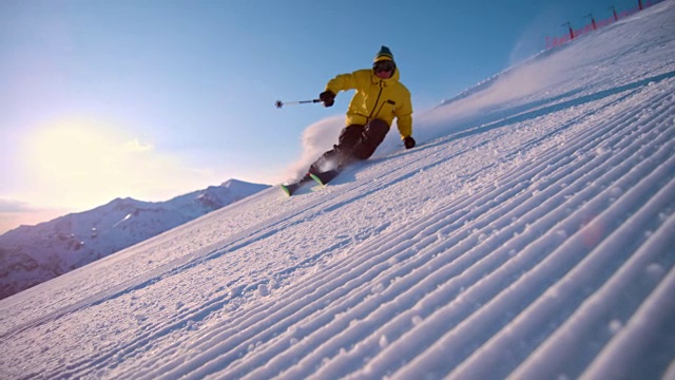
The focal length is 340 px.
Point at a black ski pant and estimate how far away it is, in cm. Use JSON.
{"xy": [352, 146], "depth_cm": 288.4}
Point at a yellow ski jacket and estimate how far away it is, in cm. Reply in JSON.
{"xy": [375, 99], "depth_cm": 278.6}
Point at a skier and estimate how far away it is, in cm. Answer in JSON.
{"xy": [364, 116], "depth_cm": 289.9}
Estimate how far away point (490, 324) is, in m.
0.907
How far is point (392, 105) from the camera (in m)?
2.832
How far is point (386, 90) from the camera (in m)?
2.782
